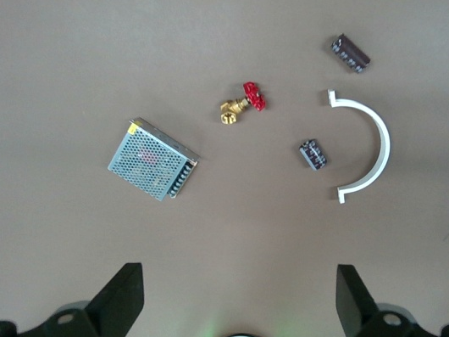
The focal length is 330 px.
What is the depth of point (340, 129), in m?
0.570
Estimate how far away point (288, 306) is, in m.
0.683
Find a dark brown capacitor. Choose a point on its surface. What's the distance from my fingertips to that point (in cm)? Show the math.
Where the fingertips would meet: pixel (239, 282), depth ≈ 16.4 cm
Dark brown capacitor: pixel (350, 53), depth ≈ 50.7 cm
Ahead = object depth - fingertip depth = 50.7 - 16.4 = 34.3 cm
Right of the fingertips ≈ 15.0 cm
Down from the fingertips ≈ -22.5 cm
Distance = √(ahead² + right² + down²) = √(34.3² + 15.0² + (-22.5)²) = 43.7 cm
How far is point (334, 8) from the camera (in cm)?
51.5
